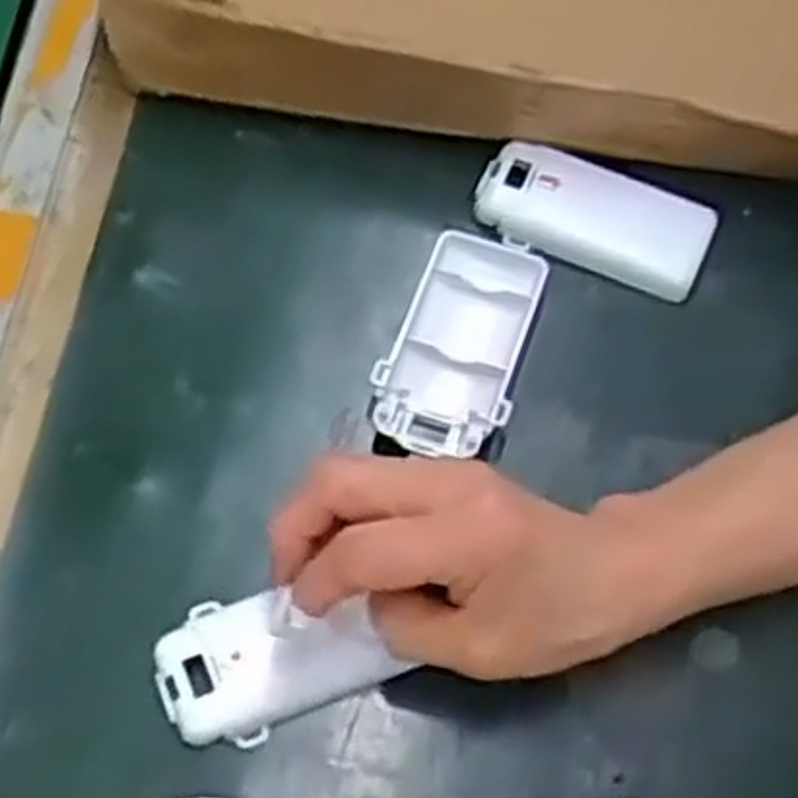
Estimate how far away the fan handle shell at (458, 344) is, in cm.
49.2
